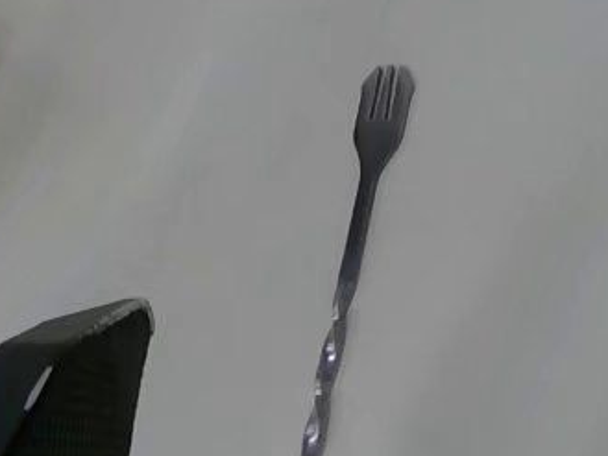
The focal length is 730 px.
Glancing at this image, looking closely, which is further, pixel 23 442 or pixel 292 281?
pixel 292 281

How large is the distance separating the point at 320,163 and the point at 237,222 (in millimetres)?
30

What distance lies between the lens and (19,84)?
0.931 feet

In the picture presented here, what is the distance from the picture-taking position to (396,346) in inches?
7.20

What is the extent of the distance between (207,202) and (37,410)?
16.0cm

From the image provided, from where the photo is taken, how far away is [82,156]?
256 mm

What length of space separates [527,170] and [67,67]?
17.6 centimetres

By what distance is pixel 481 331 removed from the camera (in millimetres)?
175

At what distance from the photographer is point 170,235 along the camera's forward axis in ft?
0.739

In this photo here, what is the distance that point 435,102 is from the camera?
0.206 metres

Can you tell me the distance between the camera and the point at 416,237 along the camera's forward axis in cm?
19.2

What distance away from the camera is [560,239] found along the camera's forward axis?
17.6cm

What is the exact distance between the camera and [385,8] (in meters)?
0.225

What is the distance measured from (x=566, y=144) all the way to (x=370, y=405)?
0.273 feet

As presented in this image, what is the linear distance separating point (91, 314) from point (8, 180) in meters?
0.189

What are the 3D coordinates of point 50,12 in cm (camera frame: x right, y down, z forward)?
(-9.9, -8.4, 29.1)

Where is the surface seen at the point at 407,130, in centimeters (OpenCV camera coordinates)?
(2.9, -2.7, 20.6)

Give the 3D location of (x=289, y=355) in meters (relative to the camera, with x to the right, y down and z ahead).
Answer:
(-0.004, 0.034, 0.194)

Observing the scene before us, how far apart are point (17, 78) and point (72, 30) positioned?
2.9cm
